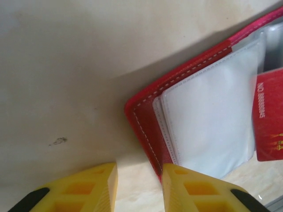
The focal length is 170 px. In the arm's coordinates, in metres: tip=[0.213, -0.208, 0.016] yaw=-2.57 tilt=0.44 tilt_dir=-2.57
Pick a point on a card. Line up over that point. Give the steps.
Card: at (267, 114)
Where the gripper would land: (136, 164)
Gap right in the image ≈ 0.077 m
Gap up in the image ≈ 0.023 m
Image right, in the arm's axes = (cos(yaw), sin(yaw)) = (cos(-2.57), sin(-2.57)) = (-0.841, -0.541)
Image up, in the arm's axes = (-sin(yaw), cos(yaw)) = (0.541, -0.841)
Move = gap right × image right + gap up × image up = 0.077 × (-0.841, -0.541) + 0.023 × (0.541, -0.841) = (-0.052, -0.061) m
Goal = tip + move = (0.213, -0.208) + (-0.052, -0.061) = (0.161, -0.269) m
Length of the move = √((-0.052)² + (-0.061)²) = 0.080 m
Lined up to begin with (within 0.02 m)? 0.080 ≥ 0.02, so no
